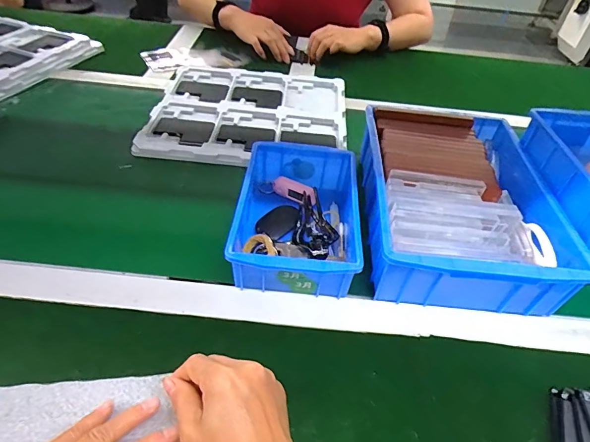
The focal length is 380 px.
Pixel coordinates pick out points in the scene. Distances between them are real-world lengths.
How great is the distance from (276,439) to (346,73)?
0.686 metres

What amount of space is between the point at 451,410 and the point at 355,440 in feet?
0.300

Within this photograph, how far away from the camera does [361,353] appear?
1.214 feet

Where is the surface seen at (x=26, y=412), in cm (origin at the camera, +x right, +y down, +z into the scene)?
(-21.7, 15.4, 30.9)

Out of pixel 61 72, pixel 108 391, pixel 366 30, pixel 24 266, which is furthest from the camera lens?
pixel 366 30

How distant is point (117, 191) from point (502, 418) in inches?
21.09

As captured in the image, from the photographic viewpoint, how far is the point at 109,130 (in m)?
0.622

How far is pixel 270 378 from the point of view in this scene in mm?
296

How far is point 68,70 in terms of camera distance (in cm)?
68.4

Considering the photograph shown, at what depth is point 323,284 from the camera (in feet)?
1.306

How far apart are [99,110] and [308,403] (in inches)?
22.47

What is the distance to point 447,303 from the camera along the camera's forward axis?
40.5 centimetres

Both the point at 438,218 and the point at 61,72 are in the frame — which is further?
the point at 61,72

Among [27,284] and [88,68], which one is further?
[88,68]

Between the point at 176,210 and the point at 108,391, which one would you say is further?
the point at 176,210

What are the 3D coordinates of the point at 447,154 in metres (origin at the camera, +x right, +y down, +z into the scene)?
(0.197, -0.085, 0.494)

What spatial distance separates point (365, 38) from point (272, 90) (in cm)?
25.1

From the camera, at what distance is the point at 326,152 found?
19.48 inches

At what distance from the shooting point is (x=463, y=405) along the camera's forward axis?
33.9 cm

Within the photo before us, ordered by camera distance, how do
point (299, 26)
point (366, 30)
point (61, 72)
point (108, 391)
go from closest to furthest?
point (108, 391), point (61, 72), point (366, 30), point (299, 26)

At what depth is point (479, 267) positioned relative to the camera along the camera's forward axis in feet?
1.139

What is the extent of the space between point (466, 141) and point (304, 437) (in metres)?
0.412

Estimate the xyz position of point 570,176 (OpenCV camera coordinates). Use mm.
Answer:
(301, -49, 419)
